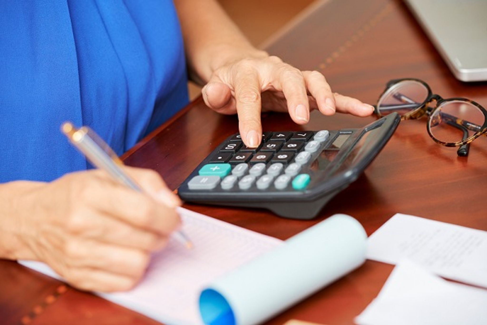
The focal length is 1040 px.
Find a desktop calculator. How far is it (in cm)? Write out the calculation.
Position in the image: (287, 169)
Edges: (179, 193), (394, 130)
Size in the image = sqrt((394 - 179)^2 + (193 - 130)^2) = 224 px
True size ≈ 17.5 cm
Distance = focal length * true size / size in the image = 1040 * 17.5 / 224 = 81.2 cm
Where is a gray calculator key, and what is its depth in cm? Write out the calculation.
Position in the image: (203, 182)
Edges: (187, 184), (219, 181)
Size in the image = sqrt((219 - 187)^2 + (184 - 181)^2) = 32 px
True size ≈ 2.5 cm
Distance = focal length * true size / size in the image = 1040 * 2.5 / 32 = 81.2 cm
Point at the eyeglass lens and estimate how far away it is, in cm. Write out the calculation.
Position in the image: (455, 121)
Edges: (429, 127), (483, 115)
Size in the image = sqrt((483 - 429)^2 + (127 - 115)^2) = 55 px
True size ≈ 4.9 cm
Distance = focal length * true size / size in the image = 1040 * 4.9 / 55 = 92.7 cm
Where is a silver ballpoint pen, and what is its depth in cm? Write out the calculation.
Position in the image: (106, 162)
Edges: (66, 122), (192, 245)
Size in the image = sqrt((192 - 66)^2 + (245 - 122)^2) = 176 px
True size ≈ 11.7 cm
Distance = focal length * true size / size in the image = 1040 * 11.7 / 176 = 69.1 cm
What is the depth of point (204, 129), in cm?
100.3
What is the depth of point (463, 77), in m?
1.02
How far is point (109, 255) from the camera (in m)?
0.71
